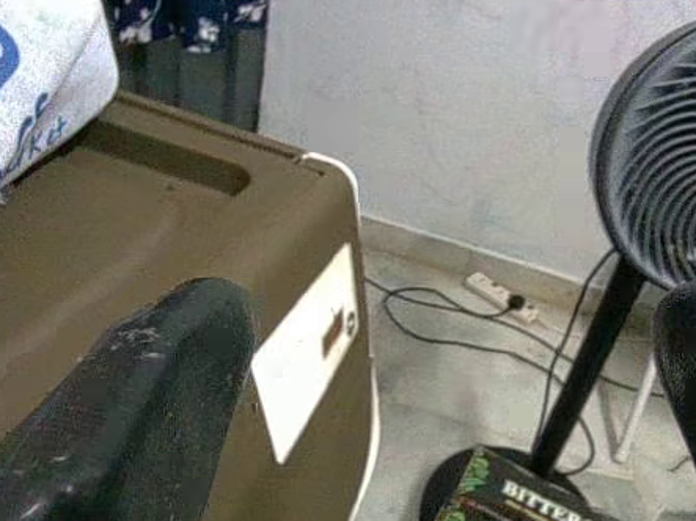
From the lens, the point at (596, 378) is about 80.2 centimetres away.
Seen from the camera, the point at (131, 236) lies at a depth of 26.2 centimetres.
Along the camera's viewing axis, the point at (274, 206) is 27.6 centimetres out.
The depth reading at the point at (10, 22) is 23.1 centimetres.
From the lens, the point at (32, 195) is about 27.4 centimetres away.
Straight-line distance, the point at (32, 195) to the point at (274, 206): 9.7 centimetres.
